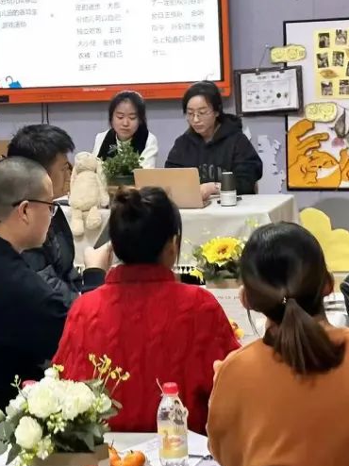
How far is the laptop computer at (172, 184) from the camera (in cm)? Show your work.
Endpoints: (135, 186), (202, 186)
Physical size ≈ 33.0 cm
Size in pixels = 202 - 135 = 67 px
Focal length ≈ 1090 px
Distance = focal length * physical size / size in pixels = 1090 * 33.0 / 67 = 536.9 cm
